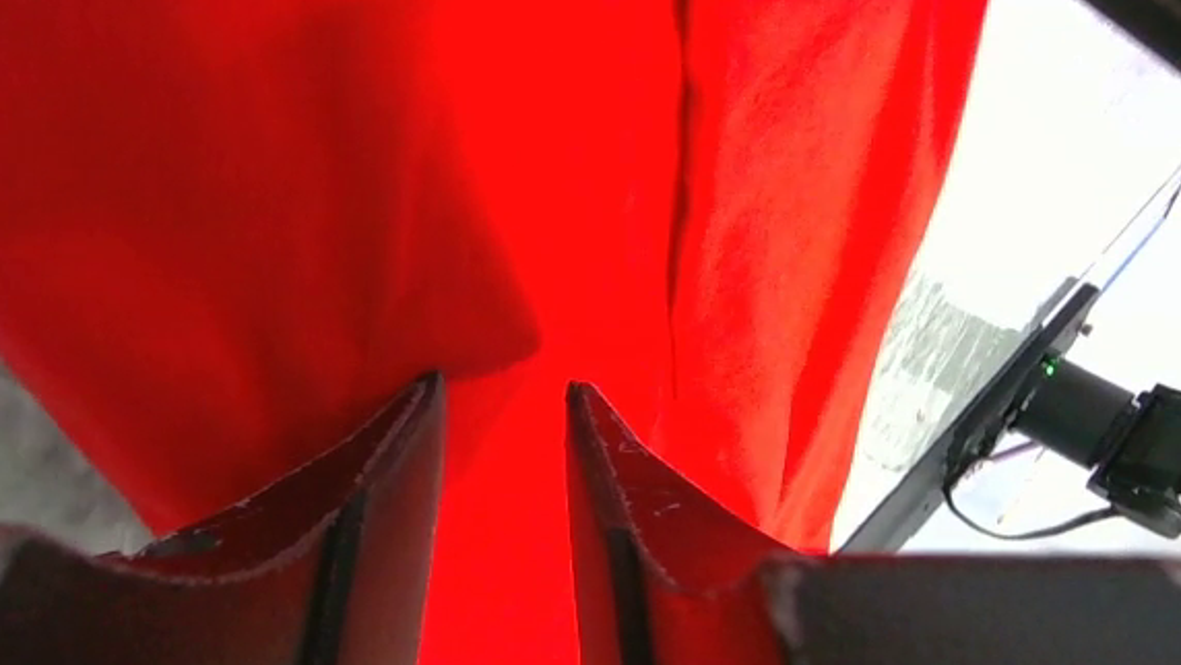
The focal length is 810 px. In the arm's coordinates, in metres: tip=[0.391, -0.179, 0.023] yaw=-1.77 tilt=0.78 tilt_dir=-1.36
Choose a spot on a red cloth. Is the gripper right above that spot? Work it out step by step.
Red cloth: at (277, 104)
Spot straight below the gripper: (485, 384)
Gap right in the image ≈ -0.029 m
Gap up in the image ≈ 0.061 m
Image right, in the arm's axes = (cos(yaw), sin(yaw)) = (cos(-1.77), sin(-1.77)) = (-0.198, -0.980)
Image up, in the arm's axes = (-sin(yaw), cos(yaw)) = (0.980, -0.198)
Move = gap right × image right + gap up × image up = -0.029 × (-0.198, -0.980) + 0.061 × (0.980, -0.198) = (0.066, 0.016) m
Target = tip + move = (0.391, -0.179) + (0.066, 0.016) = (0.457, -0.163) m
Distance to move = √(0.066² + 0.016²) = 0.068 m
Lined up (within 0.02 m)? 0.068 ≥ 0.02, so no
